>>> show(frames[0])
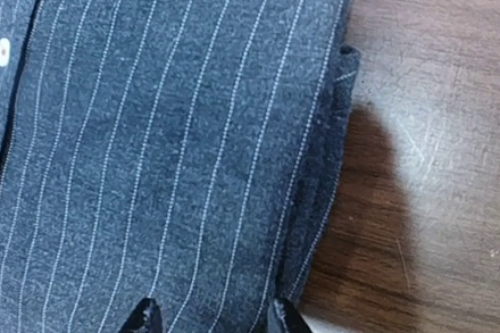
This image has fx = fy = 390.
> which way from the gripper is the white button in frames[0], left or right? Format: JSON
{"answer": "left"}
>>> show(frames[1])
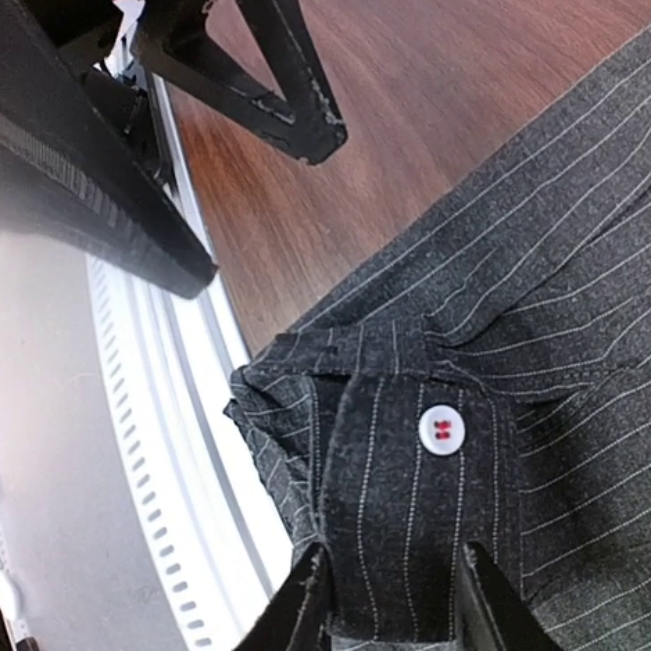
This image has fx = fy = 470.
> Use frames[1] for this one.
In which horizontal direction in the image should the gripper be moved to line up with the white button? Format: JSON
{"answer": "right"}
